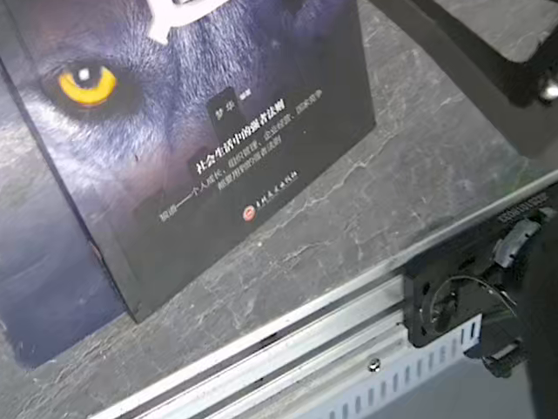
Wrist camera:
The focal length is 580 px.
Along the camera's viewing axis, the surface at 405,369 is 44.8cm out.
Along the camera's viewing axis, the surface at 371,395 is 43.5cm out.
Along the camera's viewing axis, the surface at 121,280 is 22.0cm out.
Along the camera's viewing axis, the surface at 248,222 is 25.3cm out.
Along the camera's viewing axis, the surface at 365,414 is 43.7cm out.
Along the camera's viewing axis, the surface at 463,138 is 40.5cm out.
